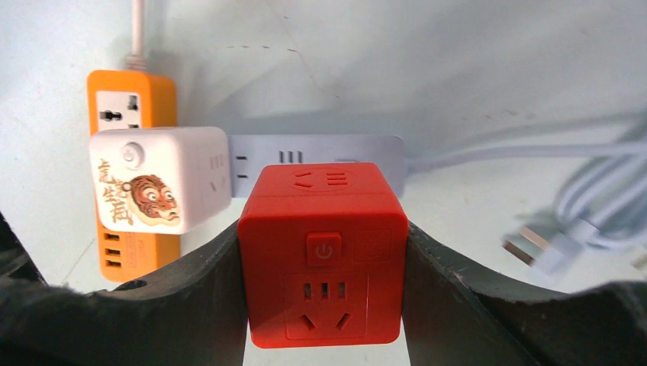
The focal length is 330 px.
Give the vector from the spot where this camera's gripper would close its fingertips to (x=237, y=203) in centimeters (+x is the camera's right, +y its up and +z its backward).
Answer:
(-6.9, 0.2, -10.8)

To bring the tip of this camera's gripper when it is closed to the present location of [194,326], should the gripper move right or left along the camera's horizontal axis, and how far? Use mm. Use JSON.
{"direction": "left", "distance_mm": 30}

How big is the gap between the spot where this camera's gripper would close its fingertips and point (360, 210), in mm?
41

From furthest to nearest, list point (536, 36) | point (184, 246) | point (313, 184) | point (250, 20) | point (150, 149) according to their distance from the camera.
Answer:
point (184, 246) → point (250, 20) → point (536, 36) → point (150, 149) → point (313, 184)

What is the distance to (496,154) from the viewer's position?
224 millimetres

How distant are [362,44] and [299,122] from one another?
69 millimetres

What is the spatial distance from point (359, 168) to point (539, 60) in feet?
0.500

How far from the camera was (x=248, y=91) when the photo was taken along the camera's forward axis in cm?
24.2

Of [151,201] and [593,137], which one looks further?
[593,137]

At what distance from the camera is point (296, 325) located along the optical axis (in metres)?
0.122

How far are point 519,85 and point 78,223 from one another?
369mm

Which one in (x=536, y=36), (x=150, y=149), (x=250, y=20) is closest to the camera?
(x=150, y=149)

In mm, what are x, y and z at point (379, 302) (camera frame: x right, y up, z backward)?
(20, -43, -120)

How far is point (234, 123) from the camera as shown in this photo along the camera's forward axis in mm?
248

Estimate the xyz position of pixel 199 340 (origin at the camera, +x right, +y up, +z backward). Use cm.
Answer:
(-3.0, -3.7, -7.8)

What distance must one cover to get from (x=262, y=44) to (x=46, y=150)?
0.693ft

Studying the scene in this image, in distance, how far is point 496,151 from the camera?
0.224 metres

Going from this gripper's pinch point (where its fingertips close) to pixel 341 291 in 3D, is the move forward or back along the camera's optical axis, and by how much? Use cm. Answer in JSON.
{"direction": "back", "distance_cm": 3.1}

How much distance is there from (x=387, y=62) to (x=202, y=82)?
0.137 m

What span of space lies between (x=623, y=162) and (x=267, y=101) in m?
0.244

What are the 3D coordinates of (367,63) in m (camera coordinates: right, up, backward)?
(0.028, 0.083, -0.226)

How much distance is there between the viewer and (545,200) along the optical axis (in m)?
0.225

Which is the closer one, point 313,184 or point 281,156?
point 313,184

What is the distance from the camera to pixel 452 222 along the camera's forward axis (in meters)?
0.237

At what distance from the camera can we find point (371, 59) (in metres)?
0.225

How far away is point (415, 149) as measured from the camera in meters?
0.232

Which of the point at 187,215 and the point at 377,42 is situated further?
the point at 377,42
